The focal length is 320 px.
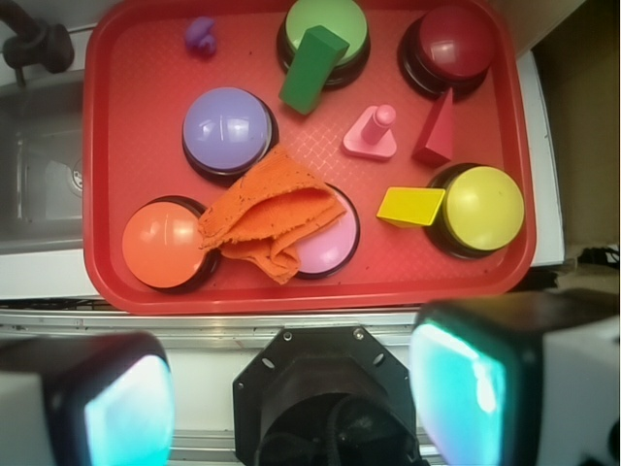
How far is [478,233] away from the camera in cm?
26.5

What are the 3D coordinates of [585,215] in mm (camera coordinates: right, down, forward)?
(289, -23, 293)

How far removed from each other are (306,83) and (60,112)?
0.247 meters

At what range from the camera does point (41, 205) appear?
0.297 m

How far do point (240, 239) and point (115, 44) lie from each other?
26.0 cm

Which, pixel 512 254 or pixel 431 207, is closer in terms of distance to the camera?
pixel 431 207

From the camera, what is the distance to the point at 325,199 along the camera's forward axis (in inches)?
9.35

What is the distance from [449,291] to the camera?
29.1 centimetres

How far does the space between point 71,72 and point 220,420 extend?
14.68 inches

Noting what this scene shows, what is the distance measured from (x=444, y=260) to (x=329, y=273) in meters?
0.115

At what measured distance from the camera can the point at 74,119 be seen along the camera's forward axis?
0.302 meters

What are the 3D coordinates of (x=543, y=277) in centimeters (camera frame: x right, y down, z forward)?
(26.0, 4.1, 31.8)

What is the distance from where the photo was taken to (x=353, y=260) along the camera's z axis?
296 millimetres

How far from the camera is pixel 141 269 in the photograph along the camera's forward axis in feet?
0.861

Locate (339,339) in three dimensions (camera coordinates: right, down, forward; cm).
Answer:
(3.8, 8.7, 27.2)

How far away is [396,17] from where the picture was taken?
30.9 cm

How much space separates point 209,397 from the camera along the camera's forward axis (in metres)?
0.287

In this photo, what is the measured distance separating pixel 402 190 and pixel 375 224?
39 mm

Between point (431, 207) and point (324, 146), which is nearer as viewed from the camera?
point (431, 207)

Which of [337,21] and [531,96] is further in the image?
[531,96]

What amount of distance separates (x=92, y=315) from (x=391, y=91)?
13.98 inches
